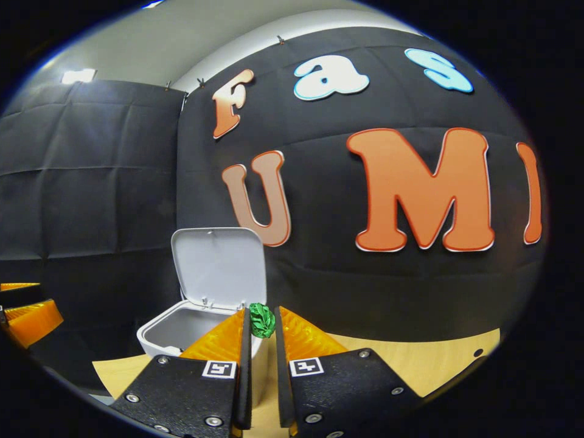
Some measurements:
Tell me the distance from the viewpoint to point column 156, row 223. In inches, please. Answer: 28.1 inches
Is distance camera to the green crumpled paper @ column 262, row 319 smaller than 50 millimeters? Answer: no
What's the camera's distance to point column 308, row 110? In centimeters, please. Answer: 48.3 centimeters
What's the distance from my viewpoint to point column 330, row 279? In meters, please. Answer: 0.524 meters
